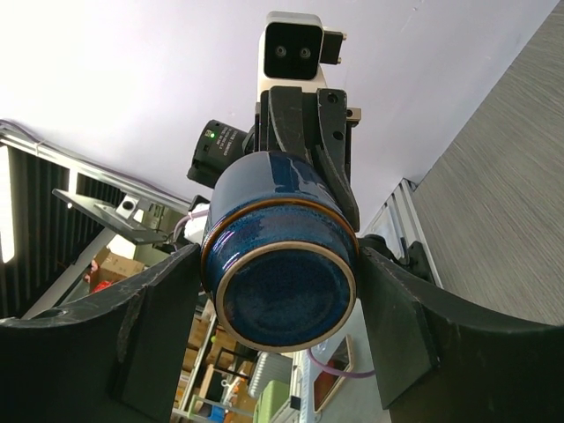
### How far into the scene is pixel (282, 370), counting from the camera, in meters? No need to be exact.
Looks like 2.45 meters.

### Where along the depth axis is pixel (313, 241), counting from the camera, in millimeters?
Roughly 112 millimeters.

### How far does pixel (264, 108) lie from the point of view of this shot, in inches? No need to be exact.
That's 10 inches.

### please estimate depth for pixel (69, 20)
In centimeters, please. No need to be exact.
Maybe 65 centimeters.

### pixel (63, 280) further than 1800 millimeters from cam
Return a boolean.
True

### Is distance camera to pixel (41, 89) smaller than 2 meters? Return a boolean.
True

